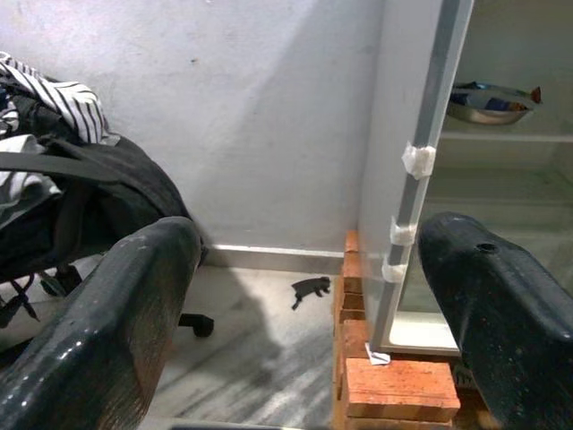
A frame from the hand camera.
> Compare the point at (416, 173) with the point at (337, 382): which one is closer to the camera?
The point at (416, 173)
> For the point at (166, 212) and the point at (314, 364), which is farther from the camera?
The point at (314, 364)
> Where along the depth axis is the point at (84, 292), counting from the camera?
0.062 m
